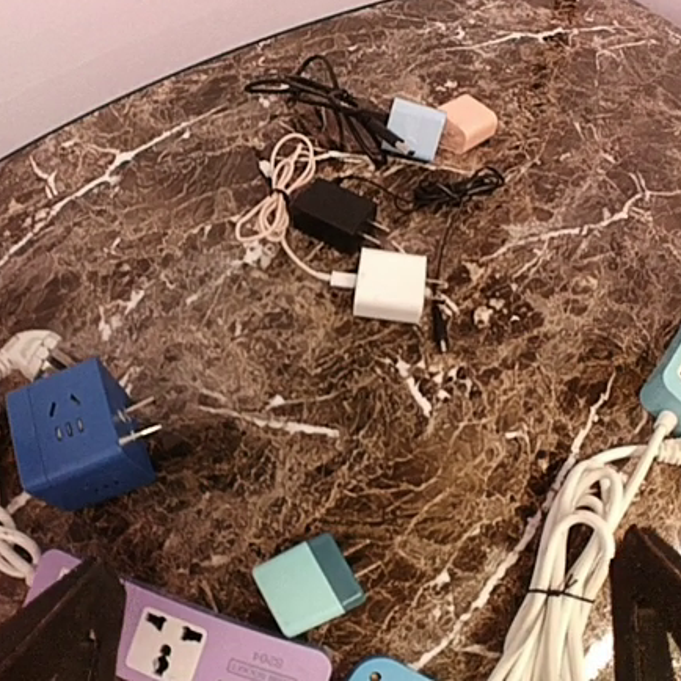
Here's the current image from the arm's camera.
Question: Given a maximum fingertip travel of 9 cm, is the dark blue cube socket within reach of the gripper? (yes/no)
Answer: No.

Question: Toward which side of the frame must the purple power strip be moved to get to the dark blue cube socket? Say left or right.
Answer: Left.

Question: Which side of the image would the teal charger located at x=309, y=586 move toward on its way to the dark blue cube socket, the left or the right?
Answer: Left.

Question: can you tell me if the dark blue cube socket is down or up from the purple power strip in the picture?
Answer: Up.

Question: Looking at the picture, is the dark blue cube socket down or up from the teal charger? Just say which.
Answer: Up.

